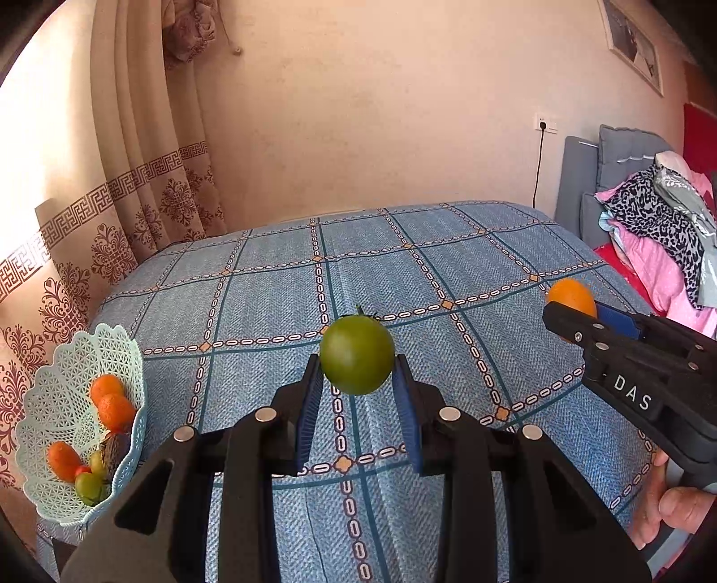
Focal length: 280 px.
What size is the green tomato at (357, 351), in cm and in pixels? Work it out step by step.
Actual size ≈ 3.2 cm
Endpoints: (357, 315), (357, 394)
Size in pixels = 394 - 315 = 79 px
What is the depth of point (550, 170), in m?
1.076
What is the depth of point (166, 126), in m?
0.491
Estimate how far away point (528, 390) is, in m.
0.189
